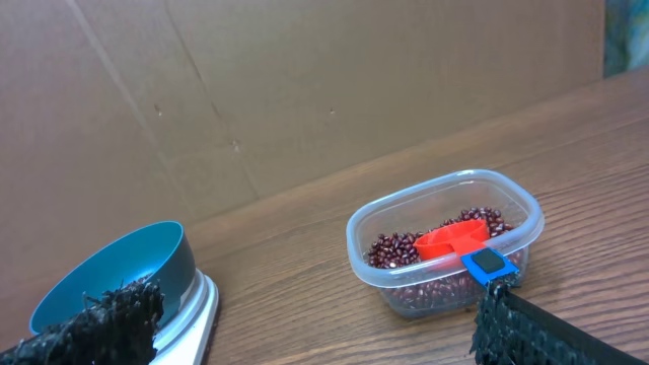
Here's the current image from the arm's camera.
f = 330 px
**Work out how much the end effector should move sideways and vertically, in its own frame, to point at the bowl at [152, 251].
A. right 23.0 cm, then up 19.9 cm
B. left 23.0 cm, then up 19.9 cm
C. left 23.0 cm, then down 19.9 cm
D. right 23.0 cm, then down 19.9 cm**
C

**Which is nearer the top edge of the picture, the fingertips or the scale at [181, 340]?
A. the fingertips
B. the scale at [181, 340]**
A

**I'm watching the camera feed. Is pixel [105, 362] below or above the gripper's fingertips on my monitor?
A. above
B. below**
B

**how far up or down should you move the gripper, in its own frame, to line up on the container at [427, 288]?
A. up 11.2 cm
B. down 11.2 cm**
B

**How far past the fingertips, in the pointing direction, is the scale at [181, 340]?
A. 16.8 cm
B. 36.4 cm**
A

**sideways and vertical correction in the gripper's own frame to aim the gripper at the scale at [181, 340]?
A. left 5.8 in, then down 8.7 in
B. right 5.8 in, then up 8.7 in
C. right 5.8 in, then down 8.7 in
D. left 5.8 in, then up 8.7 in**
A

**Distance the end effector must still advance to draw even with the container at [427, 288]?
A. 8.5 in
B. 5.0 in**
B

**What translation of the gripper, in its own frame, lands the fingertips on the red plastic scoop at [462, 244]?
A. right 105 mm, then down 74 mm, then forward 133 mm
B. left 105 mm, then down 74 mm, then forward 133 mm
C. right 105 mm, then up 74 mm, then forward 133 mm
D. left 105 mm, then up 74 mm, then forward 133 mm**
A

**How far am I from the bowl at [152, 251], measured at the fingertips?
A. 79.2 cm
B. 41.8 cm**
B

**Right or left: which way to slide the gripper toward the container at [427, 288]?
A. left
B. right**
B

